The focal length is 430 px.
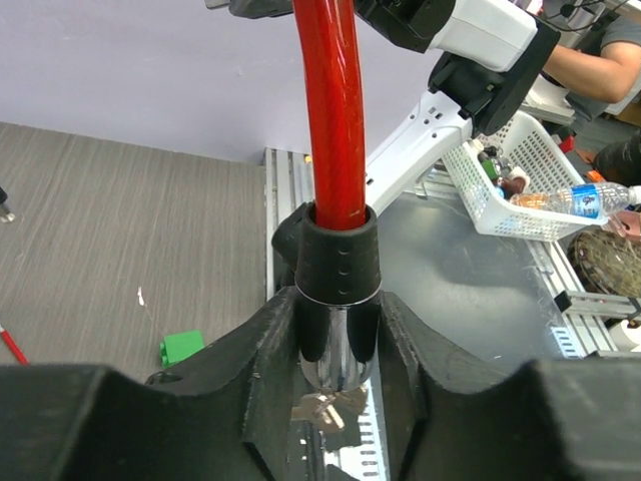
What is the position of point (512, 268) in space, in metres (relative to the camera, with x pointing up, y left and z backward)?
(-0.050, -0.347, -0.762)

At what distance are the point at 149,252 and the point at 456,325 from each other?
0.446 meters

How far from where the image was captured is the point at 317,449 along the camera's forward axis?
0.469 meters

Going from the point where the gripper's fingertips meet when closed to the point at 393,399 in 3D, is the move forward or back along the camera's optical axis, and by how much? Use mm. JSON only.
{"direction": "back", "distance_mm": 53}

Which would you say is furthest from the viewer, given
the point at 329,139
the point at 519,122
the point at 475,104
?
the point at 519,122

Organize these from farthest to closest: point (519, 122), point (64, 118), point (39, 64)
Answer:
point (519, 122) > point (64, 118) > point (39, 64)

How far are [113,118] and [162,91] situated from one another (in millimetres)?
95

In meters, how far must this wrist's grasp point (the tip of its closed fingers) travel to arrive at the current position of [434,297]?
0.548

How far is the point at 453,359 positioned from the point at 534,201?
783 mm

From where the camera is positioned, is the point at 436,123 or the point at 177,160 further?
the point at 177,160

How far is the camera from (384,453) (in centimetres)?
48.5

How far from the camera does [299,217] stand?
48.4 centimetres

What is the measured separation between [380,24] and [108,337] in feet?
1.405

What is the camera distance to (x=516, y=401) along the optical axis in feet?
0.122

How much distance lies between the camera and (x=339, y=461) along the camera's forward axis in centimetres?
46.6

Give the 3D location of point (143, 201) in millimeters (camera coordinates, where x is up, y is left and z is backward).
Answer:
(55, 252, -633)

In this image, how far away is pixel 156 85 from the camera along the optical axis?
2.193ft

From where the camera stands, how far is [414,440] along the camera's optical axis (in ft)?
0.225

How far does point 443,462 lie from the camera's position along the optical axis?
0.194 feet

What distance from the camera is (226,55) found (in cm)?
64.4

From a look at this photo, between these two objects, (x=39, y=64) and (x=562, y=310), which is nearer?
(x=39, y=64)

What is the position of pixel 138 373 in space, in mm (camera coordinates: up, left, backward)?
(-143, 195, -474)

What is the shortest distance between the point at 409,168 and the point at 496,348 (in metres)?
0.341

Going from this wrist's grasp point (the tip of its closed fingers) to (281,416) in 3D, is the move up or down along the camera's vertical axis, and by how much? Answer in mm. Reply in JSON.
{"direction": "down", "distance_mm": 24}

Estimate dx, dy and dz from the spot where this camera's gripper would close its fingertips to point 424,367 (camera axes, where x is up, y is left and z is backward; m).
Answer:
(-0.004, -0.014, 0.073)

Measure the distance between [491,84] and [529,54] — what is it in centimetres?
4.3
